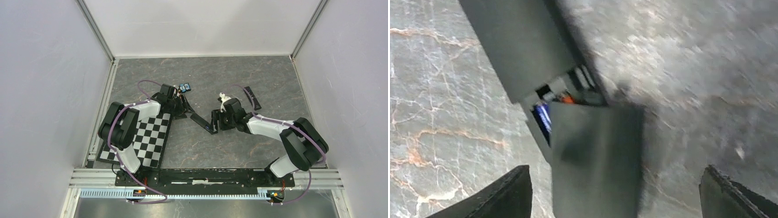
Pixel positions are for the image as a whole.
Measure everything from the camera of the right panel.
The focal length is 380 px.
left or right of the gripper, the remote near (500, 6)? Left
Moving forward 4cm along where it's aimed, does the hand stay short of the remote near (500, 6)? Yes
